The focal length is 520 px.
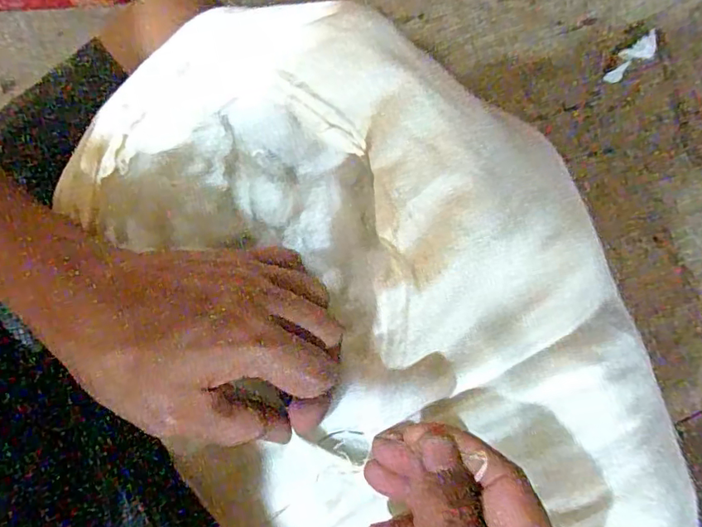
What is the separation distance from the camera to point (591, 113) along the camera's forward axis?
83.4 cm

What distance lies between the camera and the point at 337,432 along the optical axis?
0.26 m

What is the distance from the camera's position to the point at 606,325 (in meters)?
0.30

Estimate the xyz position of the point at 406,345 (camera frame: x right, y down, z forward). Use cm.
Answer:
(2.5, 3.8, 24.4)

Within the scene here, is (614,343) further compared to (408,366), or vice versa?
(614,343)

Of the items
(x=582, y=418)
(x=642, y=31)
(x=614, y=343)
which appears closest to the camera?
(x=582, y=418)

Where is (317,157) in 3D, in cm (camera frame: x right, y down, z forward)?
(-1.7, -5.3, 26.2)

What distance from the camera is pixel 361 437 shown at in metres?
0.26

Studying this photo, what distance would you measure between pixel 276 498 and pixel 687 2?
1009mm

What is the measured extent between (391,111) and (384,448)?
0.15 metres

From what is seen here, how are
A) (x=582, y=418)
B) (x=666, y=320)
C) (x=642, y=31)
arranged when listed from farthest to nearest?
(x=642, y=31), (x=666, y=320), (x=582, y=418)

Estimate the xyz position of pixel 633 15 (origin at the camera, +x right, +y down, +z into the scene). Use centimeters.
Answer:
(45.1, -39.8, 87.0)

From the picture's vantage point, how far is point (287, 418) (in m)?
0.25

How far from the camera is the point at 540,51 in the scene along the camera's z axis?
2.768ft

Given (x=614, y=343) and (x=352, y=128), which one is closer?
(x=352, y=128)

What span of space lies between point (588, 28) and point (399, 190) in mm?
788

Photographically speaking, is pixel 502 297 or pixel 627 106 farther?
pixel 627 106

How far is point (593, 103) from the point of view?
32.99 inches

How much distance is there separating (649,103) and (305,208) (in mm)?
789

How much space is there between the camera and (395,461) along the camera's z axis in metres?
0.24

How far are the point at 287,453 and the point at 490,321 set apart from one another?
0.12 metres

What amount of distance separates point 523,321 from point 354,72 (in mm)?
147

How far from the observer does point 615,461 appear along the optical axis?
0.860 ft
